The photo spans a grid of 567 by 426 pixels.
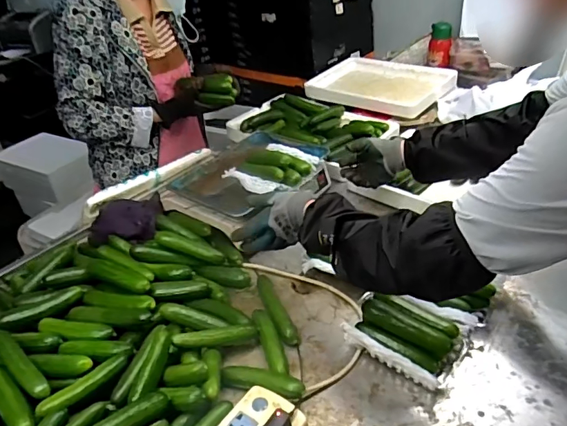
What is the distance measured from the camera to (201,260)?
92.4cm

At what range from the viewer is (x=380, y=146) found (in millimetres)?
975

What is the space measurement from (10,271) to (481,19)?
5.450ft

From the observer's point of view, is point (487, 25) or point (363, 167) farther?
point (487, 25)

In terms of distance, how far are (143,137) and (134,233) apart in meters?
0.33

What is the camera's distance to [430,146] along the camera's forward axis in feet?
2.99

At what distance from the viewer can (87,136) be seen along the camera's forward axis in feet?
3.66

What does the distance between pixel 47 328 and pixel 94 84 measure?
1.888 ft

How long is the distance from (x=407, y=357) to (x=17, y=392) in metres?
0.57

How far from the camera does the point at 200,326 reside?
77.9 cm

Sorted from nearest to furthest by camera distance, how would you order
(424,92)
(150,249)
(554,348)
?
(554,348), (150,249), (424,92)

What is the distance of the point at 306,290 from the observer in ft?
2.90

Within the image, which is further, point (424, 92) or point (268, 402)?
point (424, 92)

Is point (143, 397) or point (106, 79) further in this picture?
point (106, 79)

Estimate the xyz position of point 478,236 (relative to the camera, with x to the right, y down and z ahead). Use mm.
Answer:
(217, 27, 518)

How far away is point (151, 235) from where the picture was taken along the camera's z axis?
0.96 metres

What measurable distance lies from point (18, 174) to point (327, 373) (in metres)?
1.85

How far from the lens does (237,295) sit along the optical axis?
2.890 feet

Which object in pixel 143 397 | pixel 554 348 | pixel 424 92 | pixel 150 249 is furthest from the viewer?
pixel 424 92

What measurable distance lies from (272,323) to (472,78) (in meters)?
1.35

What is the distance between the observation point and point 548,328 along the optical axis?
0.79 meters

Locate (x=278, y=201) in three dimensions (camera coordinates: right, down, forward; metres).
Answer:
(-0.008, -0.019, 0.764)

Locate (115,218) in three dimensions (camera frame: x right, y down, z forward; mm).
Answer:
(-346, 12, 957)
